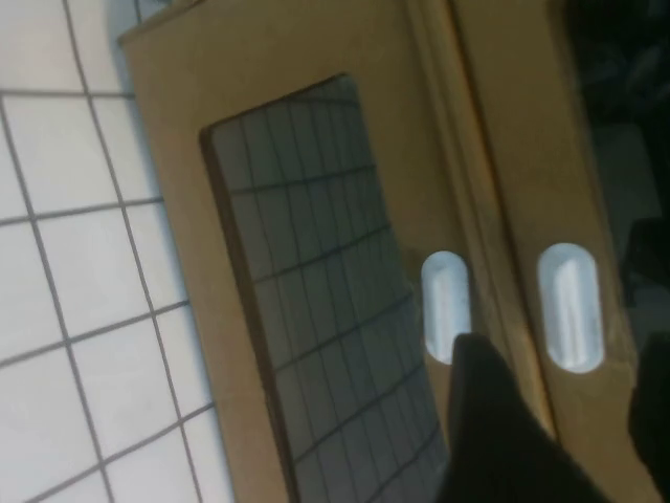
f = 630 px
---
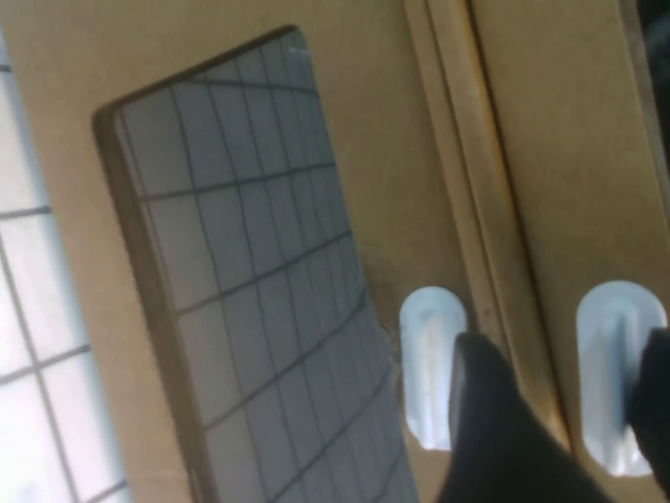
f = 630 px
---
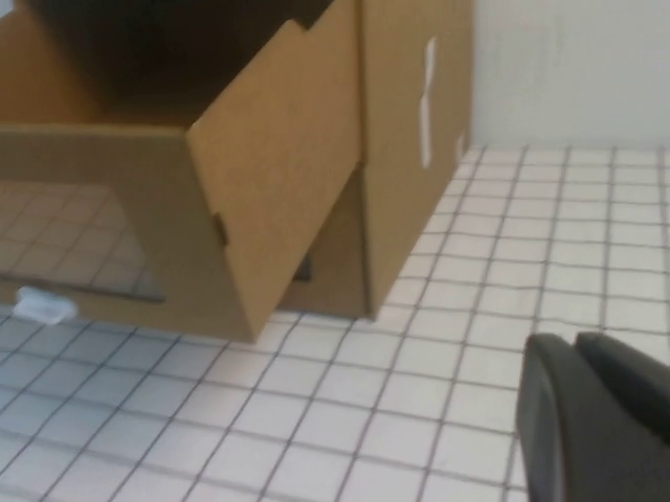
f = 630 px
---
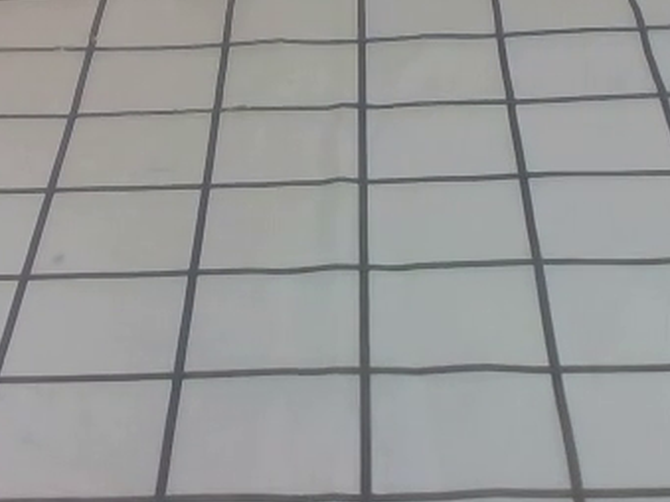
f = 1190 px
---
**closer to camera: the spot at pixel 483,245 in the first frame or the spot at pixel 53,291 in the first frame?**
the spot at pixel 483,245 in the first frame

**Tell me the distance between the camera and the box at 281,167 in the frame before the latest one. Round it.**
about 0.33 meters

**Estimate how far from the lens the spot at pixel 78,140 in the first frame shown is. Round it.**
about 0.27 meters

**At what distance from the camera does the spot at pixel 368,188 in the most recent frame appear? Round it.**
about 0.36 meters

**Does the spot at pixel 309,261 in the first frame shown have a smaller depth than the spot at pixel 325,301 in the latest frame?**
yes

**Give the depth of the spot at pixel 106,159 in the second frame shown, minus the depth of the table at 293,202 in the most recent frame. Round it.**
-0.16 meters

